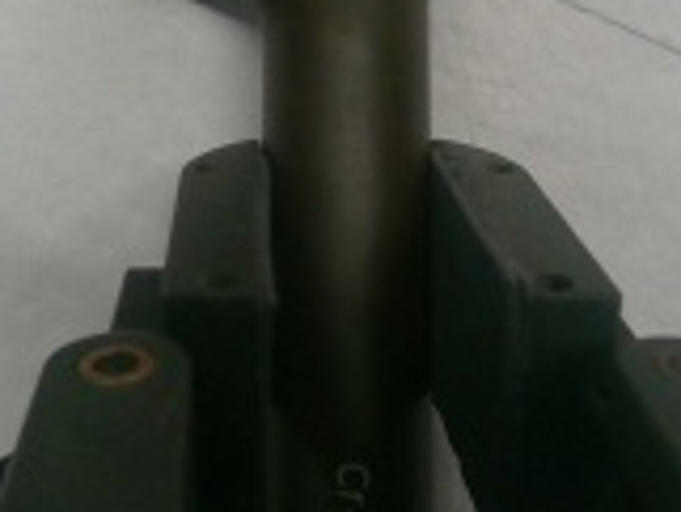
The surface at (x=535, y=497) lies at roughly 3.0 inches from the camera.
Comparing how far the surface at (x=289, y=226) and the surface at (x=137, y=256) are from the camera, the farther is the surface at (x=137, y=256).
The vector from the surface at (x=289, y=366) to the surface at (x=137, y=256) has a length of 1.4 inches.
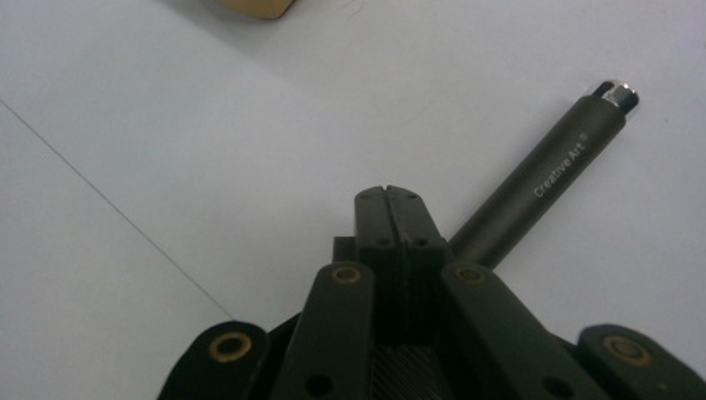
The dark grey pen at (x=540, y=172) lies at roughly 5.2 inches from the camera.
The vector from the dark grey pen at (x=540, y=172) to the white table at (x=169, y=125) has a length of 6.5 inches.
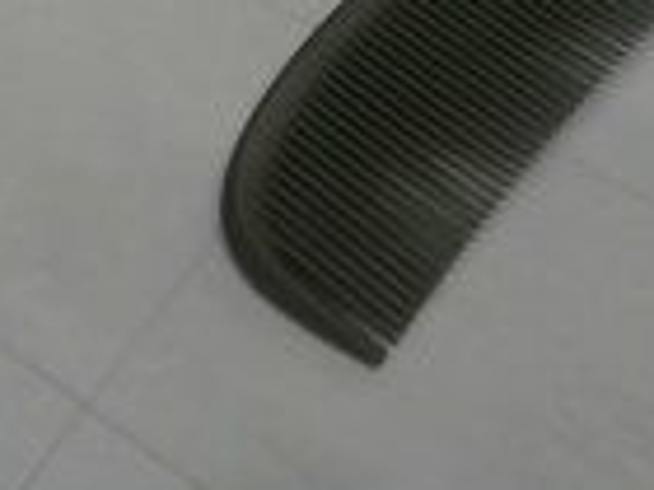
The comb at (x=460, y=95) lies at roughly 8.2 inches from the camera.
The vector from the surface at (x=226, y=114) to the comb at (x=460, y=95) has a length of 1.9 inches.
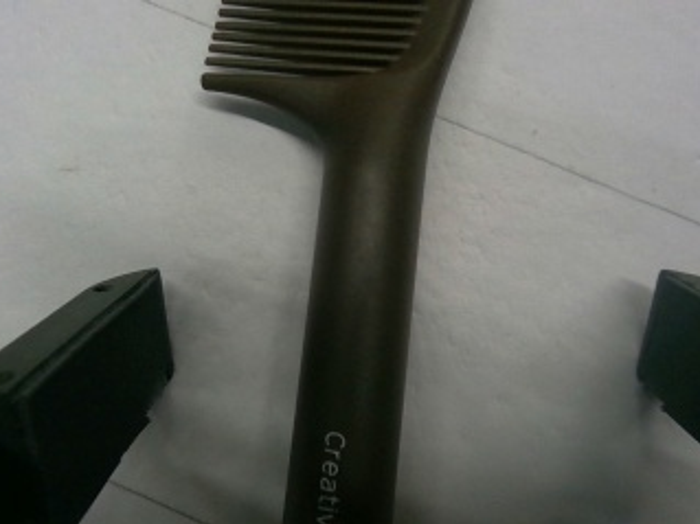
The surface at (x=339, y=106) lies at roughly 3.5 inches from the camera.
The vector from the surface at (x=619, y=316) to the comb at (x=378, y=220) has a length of 2.1 inches.
